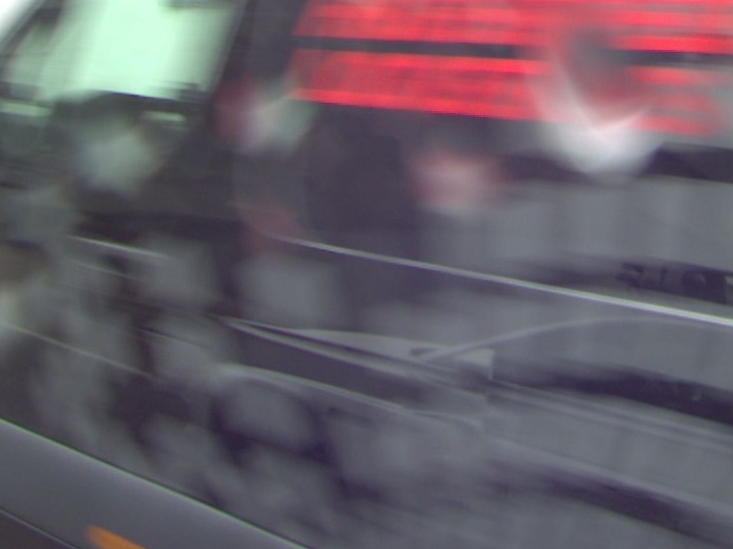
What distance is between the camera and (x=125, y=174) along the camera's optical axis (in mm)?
2550

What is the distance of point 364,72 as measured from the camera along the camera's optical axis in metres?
2.08

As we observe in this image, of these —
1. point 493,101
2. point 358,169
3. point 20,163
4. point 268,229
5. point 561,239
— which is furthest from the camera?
point 20,163

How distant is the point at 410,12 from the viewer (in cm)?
204

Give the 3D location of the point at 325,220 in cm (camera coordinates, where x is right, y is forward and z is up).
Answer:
(-8, 204, 11)

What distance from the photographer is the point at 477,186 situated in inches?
71.9

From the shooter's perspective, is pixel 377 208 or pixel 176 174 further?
pixel 176 174

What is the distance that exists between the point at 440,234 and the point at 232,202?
1.76 feet

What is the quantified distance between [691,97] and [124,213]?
52.3 inches

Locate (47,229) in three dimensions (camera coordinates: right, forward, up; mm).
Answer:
(-769, 2579, 112)

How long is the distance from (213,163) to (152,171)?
240 millimetres

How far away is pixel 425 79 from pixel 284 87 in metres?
0.31

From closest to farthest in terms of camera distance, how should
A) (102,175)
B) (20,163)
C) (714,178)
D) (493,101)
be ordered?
(714,178), (493,101), (102,175), (20,163)

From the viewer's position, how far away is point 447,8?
2.00 m

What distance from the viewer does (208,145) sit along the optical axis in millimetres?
2310

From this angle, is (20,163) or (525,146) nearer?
(525,146)

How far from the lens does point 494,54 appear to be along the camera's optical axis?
71.8 inches

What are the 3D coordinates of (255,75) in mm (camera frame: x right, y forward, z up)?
(-242, 2237, 424)

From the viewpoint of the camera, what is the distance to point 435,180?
6.33ft

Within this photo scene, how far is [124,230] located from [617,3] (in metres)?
1.30

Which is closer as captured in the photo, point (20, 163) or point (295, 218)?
point (295, 218)

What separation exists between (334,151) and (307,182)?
12 cm

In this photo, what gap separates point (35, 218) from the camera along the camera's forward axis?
2.67 meters
